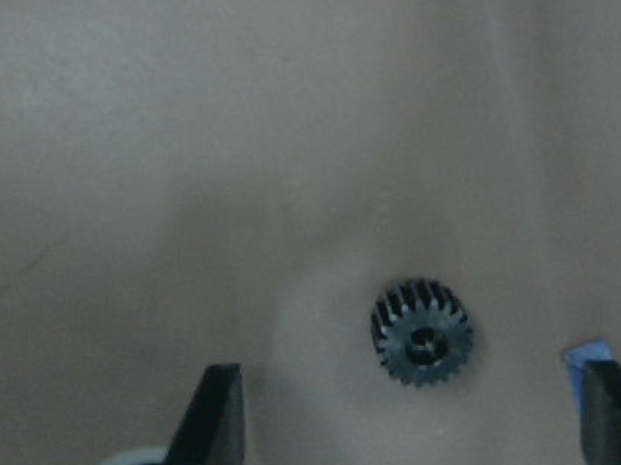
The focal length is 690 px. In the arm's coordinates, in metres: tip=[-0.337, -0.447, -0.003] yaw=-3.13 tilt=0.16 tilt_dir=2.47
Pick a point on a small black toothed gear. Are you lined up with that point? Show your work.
Small black toothed gear: at (422, 333)
Spot straight below the gripper: (409, 389)
Offset right in the image ~ 0.003 m
Offset up in the image ~ 0.014 m
Image right, in the arm's axes = (cos(yaw), sin(yaw)) = (cos(-3.13), sin(-3.13)) = (-1.000, -0.012)
Image up, in the arm's axes = (-sin(yaw), cos(yaw)) = (0.012, -1.000)
Move = offset right * image right + offset up * image up = 0.003 * (-1.000, -0.012) + 0.014 * (0.012, -1.000) = (-0.003, -0.014) m
Target = tip + move = (-0.337, -0.447) + (-0.003, -0.014) = (-0.340, -0.461) m
Length of the move = sqrt((-0.003)**2 + (-0.014)**2) = 0.014 m
Lined up (within 0.02 m)? 0.014 < 0.02, so yes
